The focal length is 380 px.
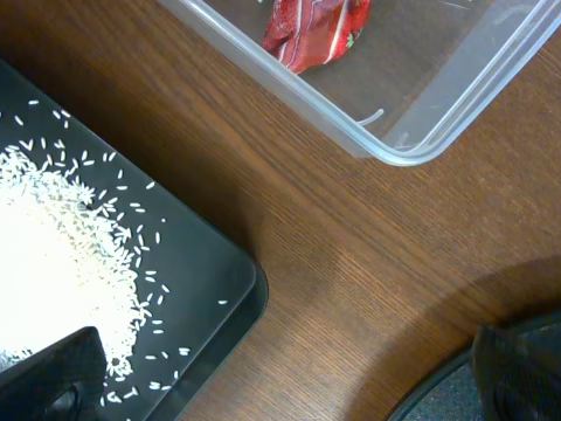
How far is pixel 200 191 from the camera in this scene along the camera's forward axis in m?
0.25

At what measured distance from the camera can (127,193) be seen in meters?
0.24

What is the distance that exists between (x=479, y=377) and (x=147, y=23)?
0.853ft

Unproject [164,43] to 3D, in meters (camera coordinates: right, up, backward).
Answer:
(-0.075, 0.107, -0.245)

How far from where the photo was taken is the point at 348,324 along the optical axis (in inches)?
9.84

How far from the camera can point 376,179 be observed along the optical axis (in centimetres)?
24.6

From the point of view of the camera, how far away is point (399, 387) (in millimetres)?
251

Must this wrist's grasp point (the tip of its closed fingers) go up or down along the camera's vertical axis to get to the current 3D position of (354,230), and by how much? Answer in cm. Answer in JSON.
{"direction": "up", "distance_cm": 2.1}

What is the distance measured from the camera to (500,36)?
24.0cm

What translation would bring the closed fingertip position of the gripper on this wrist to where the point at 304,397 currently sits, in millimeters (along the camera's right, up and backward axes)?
(14, -91, -157)

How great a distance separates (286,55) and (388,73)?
0.07m

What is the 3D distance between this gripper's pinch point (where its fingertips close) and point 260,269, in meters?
0.15

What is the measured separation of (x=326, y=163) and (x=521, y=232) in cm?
13.8

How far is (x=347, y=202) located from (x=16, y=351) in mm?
235

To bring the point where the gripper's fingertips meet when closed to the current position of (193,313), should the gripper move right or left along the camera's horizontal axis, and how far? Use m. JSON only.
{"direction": "left", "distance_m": 0.058}

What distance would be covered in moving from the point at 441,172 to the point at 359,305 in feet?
0.34

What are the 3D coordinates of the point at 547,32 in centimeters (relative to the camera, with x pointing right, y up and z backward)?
(10.4, 6.9, -14.3)

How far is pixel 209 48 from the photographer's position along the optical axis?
245 millimetres

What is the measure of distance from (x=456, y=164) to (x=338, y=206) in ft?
0.27

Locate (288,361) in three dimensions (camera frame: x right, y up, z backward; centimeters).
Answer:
(0.5, -10.1, -25.1)

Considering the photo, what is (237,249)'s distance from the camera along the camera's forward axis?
243 millimetres

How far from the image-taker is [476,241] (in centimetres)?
24.7
